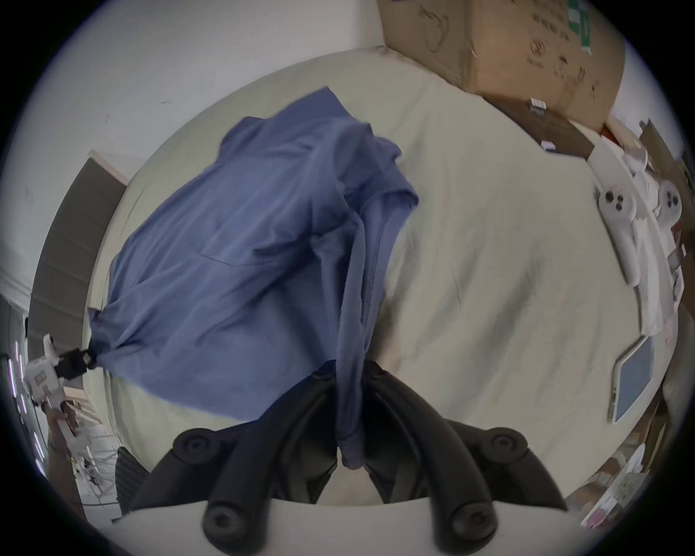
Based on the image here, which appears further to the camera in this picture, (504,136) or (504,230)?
(504,136)

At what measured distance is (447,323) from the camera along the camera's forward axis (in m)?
0.126

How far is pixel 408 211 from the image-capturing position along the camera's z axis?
15.7 centimetres

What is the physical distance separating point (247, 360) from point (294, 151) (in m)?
0.214

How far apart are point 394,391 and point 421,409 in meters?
0.014

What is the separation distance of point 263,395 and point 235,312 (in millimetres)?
71

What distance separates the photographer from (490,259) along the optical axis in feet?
0.433

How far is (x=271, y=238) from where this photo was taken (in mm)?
160

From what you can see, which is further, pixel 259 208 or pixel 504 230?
pixel 259 208

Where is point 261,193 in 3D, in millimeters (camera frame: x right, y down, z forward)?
(-89, -88, 189)

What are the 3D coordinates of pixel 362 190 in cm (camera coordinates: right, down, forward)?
(1.2, -7.1, 15.6)

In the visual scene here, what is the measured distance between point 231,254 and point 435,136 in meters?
0.248

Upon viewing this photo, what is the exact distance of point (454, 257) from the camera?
0.455ft

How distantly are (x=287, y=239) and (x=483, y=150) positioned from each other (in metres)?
0.226

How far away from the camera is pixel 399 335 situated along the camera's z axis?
131 millimetres

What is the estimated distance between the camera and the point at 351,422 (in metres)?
0.083

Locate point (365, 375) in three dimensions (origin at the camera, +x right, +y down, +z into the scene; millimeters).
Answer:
(8, 44, 87)

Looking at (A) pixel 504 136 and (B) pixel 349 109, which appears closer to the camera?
(A) pixel 504 136

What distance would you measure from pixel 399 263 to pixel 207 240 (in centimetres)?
20.0

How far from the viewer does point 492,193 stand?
14.8 centimetres

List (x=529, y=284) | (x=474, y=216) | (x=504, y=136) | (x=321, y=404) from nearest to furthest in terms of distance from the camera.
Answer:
1. (x=321, y=404)
2. (x=529, y=284)
3. (x=474, y=216)
4. (x=504, y=136)

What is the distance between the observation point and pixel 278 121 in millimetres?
218

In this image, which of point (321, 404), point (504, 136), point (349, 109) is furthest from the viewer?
point (349, 109)
